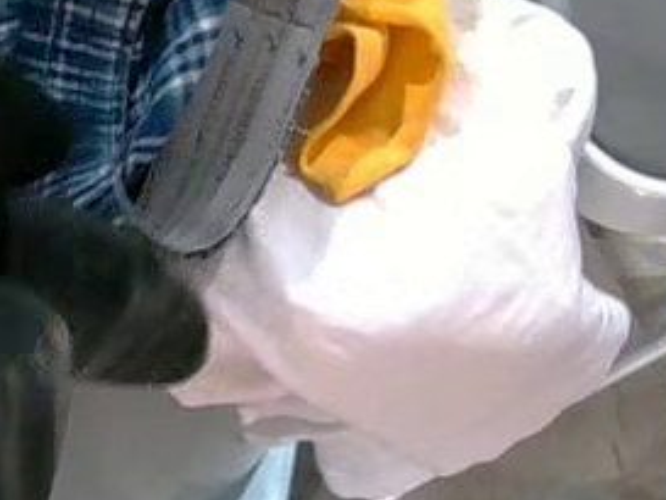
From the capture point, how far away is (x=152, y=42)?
25.0 centimetres

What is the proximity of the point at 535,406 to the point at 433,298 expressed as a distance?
0.210 ft

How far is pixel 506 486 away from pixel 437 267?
70.9 centimetres

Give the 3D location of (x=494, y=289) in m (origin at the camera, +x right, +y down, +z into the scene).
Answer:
(0.046, 0.012, 0.285)

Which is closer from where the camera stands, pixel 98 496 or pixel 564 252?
pixel 564 252

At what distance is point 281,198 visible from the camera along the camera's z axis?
10.77 inches

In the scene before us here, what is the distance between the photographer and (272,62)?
265mm

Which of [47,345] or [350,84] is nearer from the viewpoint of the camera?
[47,345]

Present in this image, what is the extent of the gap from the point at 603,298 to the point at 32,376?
0.857 feet

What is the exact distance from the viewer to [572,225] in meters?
0.313

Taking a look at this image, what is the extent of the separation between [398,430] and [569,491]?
70.9cm

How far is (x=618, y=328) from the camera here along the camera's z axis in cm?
32.5

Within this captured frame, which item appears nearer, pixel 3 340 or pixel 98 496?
pixel 3 340

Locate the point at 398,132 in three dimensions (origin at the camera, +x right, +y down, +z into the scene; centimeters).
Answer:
(1.9, -3.3, 29.1)

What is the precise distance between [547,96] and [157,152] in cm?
14.4

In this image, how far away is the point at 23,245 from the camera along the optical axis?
0.529 feet

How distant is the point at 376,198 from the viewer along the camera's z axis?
282 mm

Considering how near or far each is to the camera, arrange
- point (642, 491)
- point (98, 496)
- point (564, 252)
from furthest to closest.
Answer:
point (642, 491)
point (98, 496)
point (564, 252)

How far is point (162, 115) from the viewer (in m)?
0.248

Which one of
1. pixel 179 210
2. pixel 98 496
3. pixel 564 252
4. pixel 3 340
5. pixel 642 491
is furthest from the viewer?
pixel 642 491

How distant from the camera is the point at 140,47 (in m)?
0.250

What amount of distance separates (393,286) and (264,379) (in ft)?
0.143

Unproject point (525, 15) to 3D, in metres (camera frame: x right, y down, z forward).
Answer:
(0.069, -0.083, 0.360)
